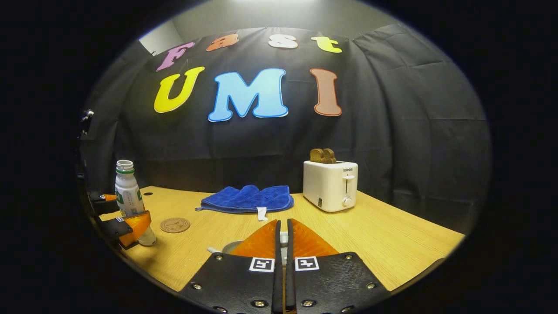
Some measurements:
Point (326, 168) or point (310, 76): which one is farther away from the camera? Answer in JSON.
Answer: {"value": "point (310, 76)"}
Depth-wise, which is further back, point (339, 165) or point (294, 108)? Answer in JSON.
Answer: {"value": "point (294, 108)"}
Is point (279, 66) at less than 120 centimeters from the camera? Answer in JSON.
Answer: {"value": true}
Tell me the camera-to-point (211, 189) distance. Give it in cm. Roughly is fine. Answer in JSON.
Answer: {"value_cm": 63}
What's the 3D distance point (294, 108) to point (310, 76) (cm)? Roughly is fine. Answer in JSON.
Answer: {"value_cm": 28}
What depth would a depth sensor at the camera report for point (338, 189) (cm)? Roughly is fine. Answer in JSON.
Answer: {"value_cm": 37}
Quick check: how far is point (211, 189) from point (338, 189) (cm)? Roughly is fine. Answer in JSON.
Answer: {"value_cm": 57}
